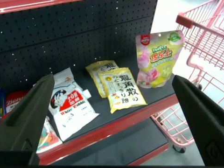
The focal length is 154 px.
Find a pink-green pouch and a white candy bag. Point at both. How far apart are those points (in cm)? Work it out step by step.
Pink-green pouch: pixel (158, 59), depth ≈ 52.9 cm
White candy bag: pixel (70, 105), depth ≈ 49.3 cm
Difference in the image plane ≈ 33.6 cm
Depth difference = 52.9 - 49.3 = 3.6 cm
Total distance = √(difference in the image plane² + depth difference²) = √(33.6² + 3.6²) = 33.8 cm
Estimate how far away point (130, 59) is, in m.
0.717
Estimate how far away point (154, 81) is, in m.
0.568
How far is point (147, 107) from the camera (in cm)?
53.8
